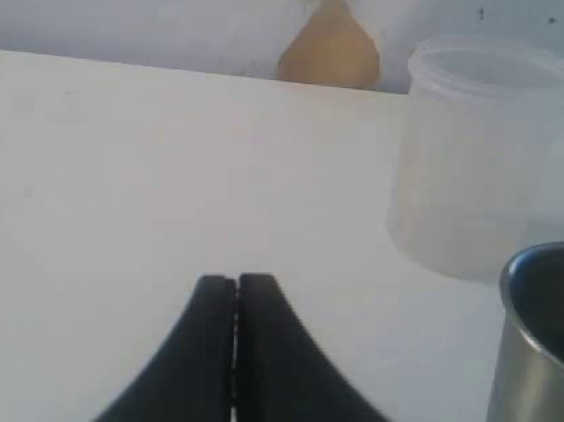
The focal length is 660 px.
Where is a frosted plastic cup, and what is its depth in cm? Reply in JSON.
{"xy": [489, 99], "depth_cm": 38.4}
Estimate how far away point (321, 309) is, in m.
0.408
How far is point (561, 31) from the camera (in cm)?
66.6
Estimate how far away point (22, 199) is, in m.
0.496
